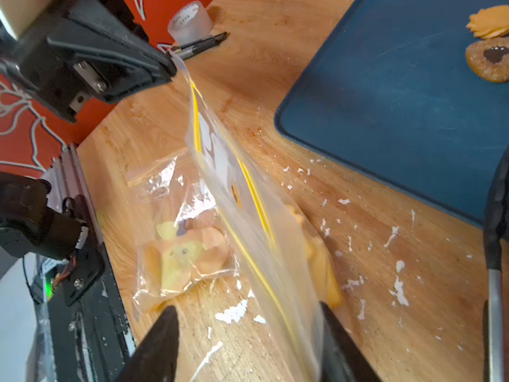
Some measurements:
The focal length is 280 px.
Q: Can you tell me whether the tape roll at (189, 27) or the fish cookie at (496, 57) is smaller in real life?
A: the fish cookie
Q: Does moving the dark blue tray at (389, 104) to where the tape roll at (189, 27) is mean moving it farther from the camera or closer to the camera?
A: farther
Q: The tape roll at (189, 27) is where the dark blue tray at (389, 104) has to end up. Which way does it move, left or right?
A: left
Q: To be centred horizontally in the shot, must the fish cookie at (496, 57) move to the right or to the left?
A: left
